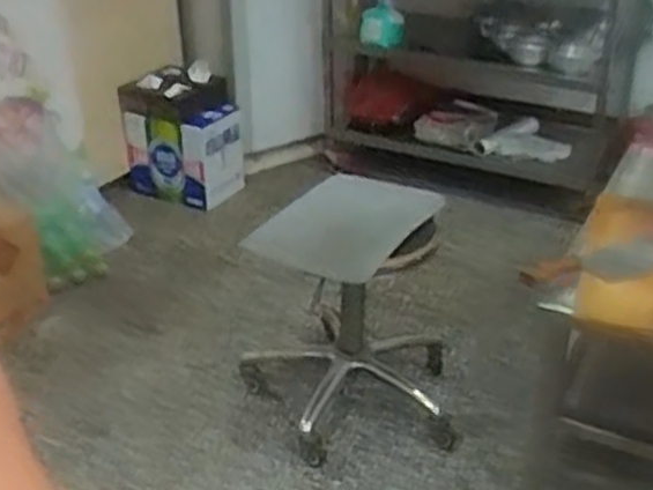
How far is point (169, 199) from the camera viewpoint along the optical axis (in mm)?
2681

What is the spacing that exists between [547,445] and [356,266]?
0.561 meters

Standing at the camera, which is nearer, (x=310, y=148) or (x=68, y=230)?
(x=68, y=230)

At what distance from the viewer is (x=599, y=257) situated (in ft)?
4.802

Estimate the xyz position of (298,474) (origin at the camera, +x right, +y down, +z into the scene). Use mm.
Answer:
(-53, 438, 1647)

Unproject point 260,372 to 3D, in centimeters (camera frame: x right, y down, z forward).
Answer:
(-14.3, 27.6, 187.3)

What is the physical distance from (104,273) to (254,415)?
0.710 metres

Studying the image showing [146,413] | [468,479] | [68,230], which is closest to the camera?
[468,479]

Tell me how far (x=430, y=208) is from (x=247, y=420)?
0.582 m

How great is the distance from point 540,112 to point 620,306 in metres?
1.488

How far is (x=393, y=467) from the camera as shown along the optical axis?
1.641 meters

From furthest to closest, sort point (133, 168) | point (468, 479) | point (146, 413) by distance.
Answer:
point (133, 168) → point (146, 413) → point (468, 479)

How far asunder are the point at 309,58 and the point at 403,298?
3.302 feet

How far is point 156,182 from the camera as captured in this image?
2.669m

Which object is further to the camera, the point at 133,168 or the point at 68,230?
the point at 133,168

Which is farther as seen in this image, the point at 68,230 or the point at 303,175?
the point at 303,175

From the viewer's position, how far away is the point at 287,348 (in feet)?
6.230

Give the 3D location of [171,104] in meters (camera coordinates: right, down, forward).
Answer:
(-0.475, -0.430, 2.688)

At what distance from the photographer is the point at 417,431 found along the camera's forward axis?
1761 millimetres

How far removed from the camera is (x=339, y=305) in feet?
6.488

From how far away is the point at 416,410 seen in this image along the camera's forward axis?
5.791 ft

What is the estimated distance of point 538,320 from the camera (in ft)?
6.941

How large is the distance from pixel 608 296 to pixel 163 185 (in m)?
1.621
